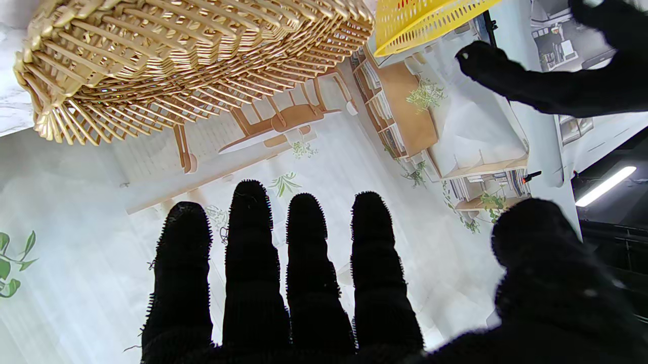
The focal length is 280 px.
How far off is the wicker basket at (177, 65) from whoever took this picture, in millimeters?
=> Approximately 316 millimeters.
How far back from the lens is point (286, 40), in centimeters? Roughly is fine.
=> It's about 35 centimeters away.
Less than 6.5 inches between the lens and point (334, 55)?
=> Nope
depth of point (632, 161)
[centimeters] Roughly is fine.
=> About 397 centimeters from the camera.
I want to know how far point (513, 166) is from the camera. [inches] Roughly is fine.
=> Close to 46 inches.
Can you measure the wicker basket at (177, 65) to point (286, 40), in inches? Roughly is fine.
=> 5 inches or so.
